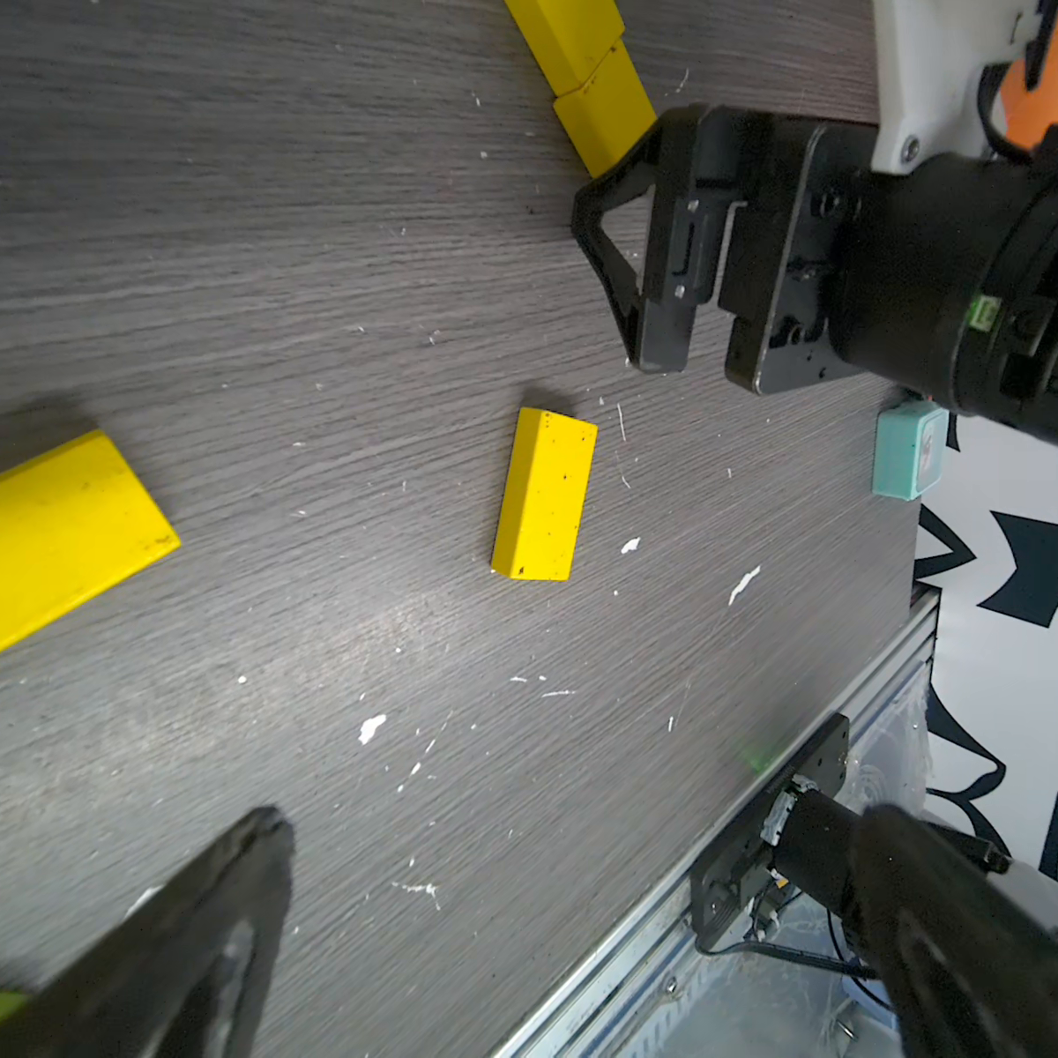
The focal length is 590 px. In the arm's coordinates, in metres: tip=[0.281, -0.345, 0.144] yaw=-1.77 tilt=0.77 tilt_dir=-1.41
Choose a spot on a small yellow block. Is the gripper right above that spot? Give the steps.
Small yellow block: pixel (603, 112)
Where the gripper would land: (294, 614)
Gap right in the image ≈ 0.112 m
Gap up in the image ≈ 0.153 m
Image right, in the arm's axes = (cos(yaw), sin(yaw)) = (cos(-1.77), sin(-1.77)) = (-0.198, -0.980)
Image up, in the arm's axes = (-sin(yaw), cos(yaw)) = (0.980, -0.198)
Move = gap right * image right + gap up * image up = 0.112 * (-0.198, -0.980) + 0.153 * (0.980, -0.198) = (0.128, -0.140) m
New position = tip + move = (0.281, -0.345) + (0.128, -0.140) = (0.409, -0.485) m
Length of the move = sqrt(0.128^2 + (-0.140)^2) = 0.190 m
Lined up (within 0.02 m)? 0.190 >= 0.02, so no
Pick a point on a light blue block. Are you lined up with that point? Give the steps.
Light blue block: pixel (914, 424)
Where the gripper would land: (294, 614)
Gap right in the image ≈ 0.423 m
Gap up in the image ≈ 0.032 m
Image right, in the arm's axes = (cos(yaw), sin(yaw)) = (cos(-1.77), sin(-1.77)) = (-0.198, -0.980)
Image up, in the arm's axes = (-sin(yaw), cos(yaw)) = (0.980, -0.198)
Move = gap right * image right + gap up * image up = 0.423 * (-0.198, -0.980) + 0.032 * (0.980, -0.198) = (-0.052, -0.421) m
New position = tip + move = (0.281, -0.345) + (-0.052, -0.421) = (0.229, -0.766) m
Length of the move = sqrt((-0.052)^2 + (-0.421)^2) = 0.424 m
Lined up (within 0.02 m)? 0.424 >= 0.02, so no
